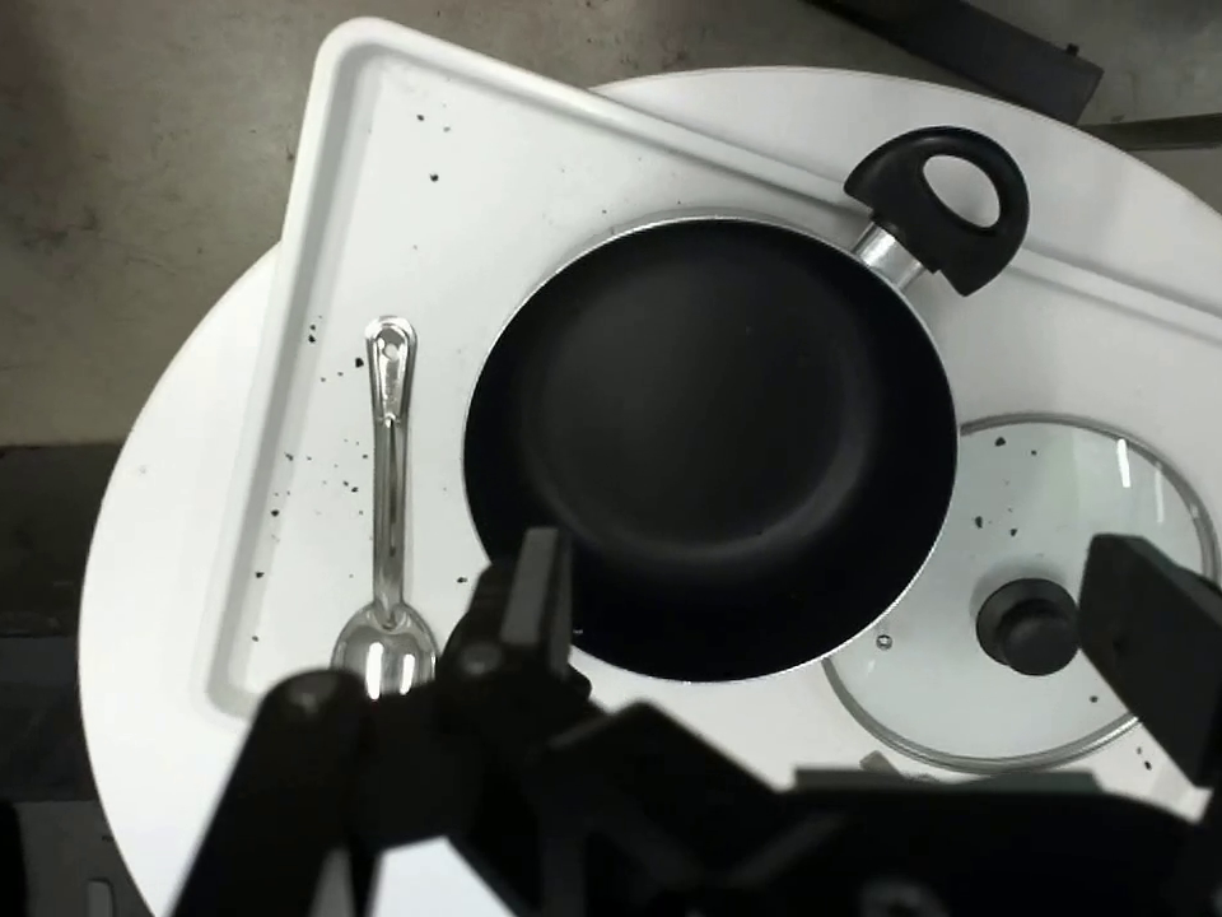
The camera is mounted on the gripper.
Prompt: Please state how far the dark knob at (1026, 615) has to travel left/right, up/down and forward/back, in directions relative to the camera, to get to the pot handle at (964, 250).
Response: 3.5 inches to the left, 7.6 inches up, 5.7 inches back

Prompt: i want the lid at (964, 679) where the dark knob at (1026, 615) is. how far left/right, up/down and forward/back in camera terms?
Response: 0.9 inches to the right, 2.0 inches up, 1.8 inches back

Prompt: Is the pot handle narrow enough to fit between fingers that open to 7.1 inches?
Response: yep

